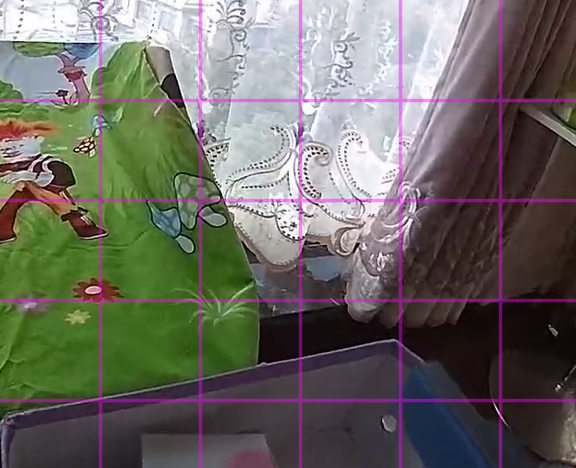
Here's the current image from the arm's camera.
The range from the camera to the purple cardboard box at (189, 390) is 324 mm.
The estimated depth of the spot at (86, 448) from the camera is 299 mm.
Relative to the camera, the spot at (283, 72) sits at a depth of 971 mm.
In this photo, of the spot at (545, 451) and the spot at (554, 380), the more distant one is the spot at (554, 380).
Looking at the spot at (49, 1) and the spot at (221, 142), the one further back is the spot at (221, 142).
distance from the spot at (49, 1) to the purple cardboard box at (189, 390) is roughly 672 mm
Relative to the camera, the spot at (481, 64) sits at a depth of 922 mm.
